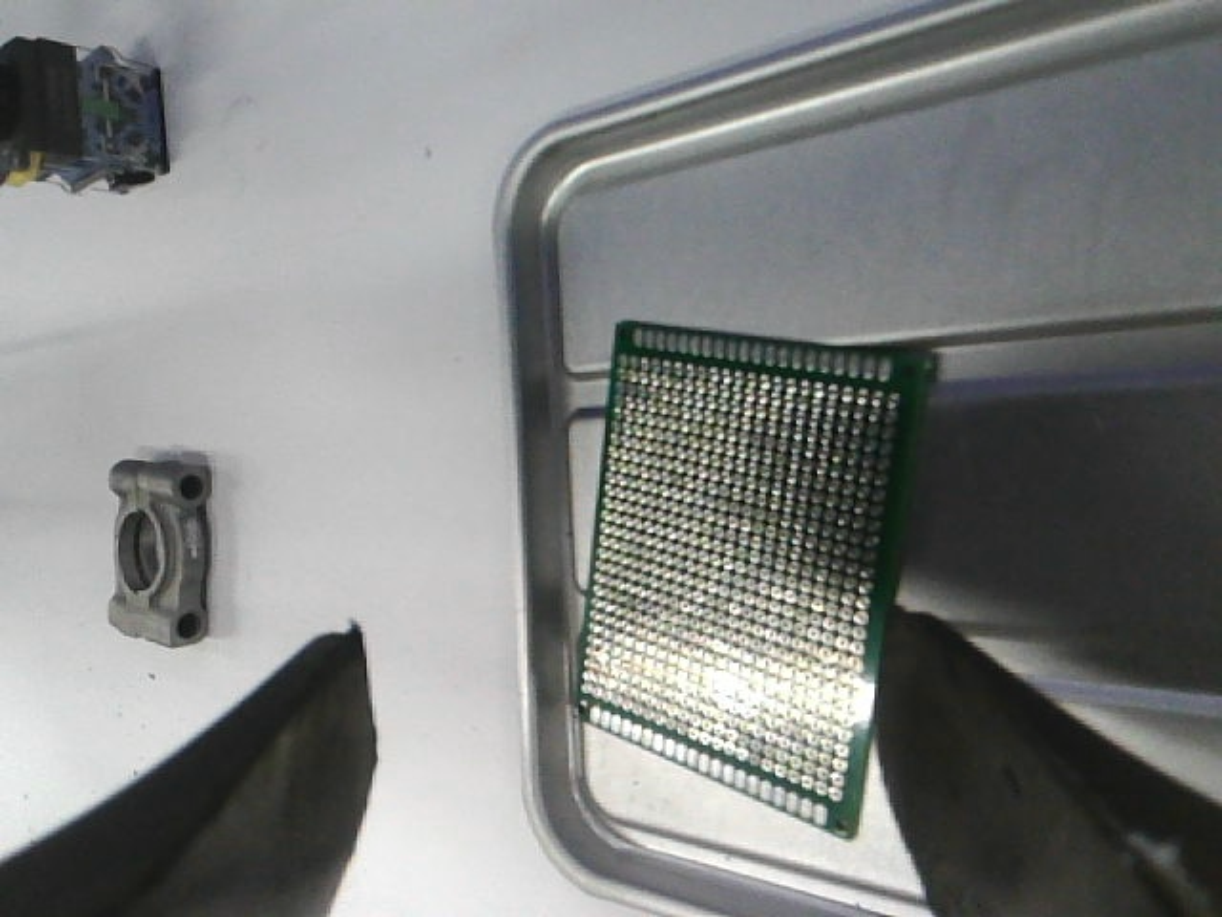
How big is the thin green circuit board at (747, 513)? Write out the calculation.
Physical size ≈ 8.0 cm
Edges: (704, 773), (777, 340)
Apparent size = √((777 − 704)² + (773 − 340)²) = 439 px
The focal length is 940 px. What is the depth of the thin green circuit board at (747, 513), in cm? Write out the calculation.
Depth = focal length × physical size ÷ apparent size = 940 × 8.0 ÷ 439 = 17.1 cm
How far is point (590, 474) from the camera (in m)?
0.190
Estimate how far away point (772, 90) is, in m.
0.160
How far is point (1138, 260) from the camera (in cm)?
13.1
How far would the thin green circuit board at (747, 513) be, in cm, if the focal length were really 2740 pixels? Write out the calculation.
Depth = focal length × physical size ÷ apparent size = 2740 × 8.0 ÷ 439 = 49.9 cm
